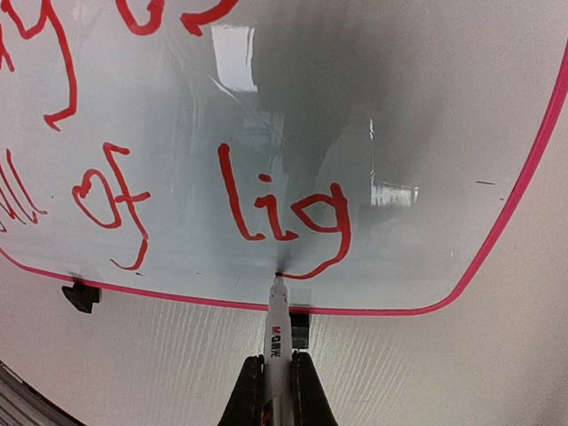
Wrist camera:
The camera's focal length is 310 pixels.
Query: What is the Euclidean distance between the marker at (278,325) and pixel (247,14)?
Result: About 4.0 in, straight-line.
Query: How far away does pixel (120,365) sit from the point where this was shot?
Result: Estimated at 8.4 in.
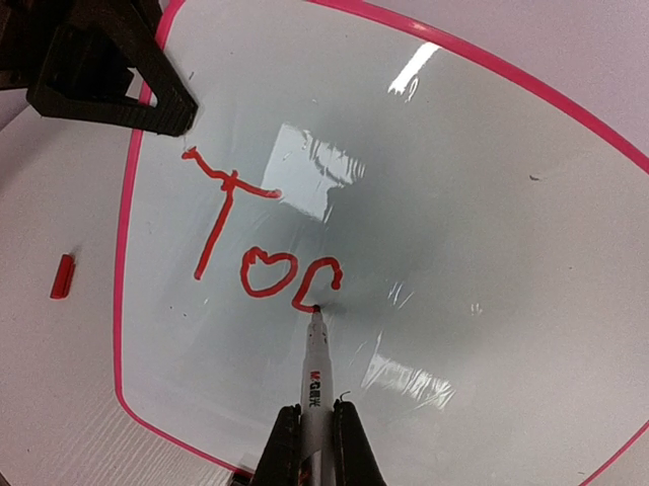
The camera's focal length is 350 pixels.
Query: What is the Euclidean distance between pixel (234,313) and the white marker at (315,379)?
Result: About 3.1 in, straight-line.
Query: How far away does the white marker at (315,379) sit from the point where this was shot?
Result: Estimated at 4.0 in.
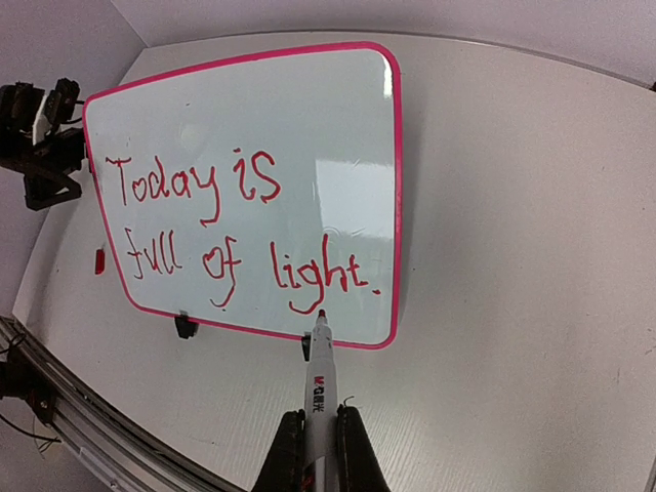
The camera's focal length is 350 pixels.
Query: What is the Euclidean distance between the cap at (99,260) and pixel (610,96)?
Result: About 34.1 in, straight-line.
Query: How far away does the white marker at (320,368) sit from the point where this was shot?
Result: Estimated at 4.4 in.
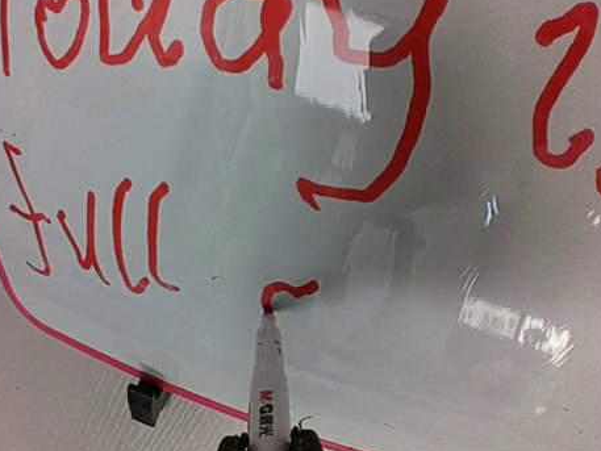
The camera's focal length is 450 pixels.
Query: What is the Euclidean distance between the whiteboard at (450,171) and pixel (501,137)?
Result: About 0.6 in, straight-line.
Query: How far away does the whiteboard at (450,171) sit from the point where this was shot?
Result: Estimated at 4.2 in.
